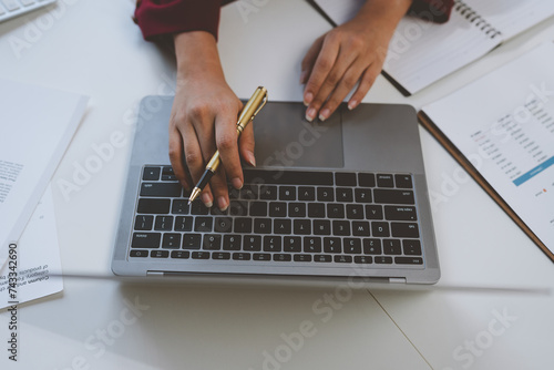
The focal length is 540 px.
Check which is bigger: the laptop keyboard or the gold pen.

laptop keyboard

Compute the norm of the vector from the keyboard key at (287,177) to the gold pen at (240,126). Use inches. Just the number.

2.7

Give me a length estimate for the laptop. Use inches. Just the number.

11.7

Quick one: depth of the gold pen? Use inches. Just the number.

21.2

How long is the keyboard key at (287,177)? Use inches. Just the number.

3.5

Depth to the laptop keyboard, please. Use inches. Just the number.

20.3

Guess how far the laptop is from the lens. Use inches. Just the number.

20.6

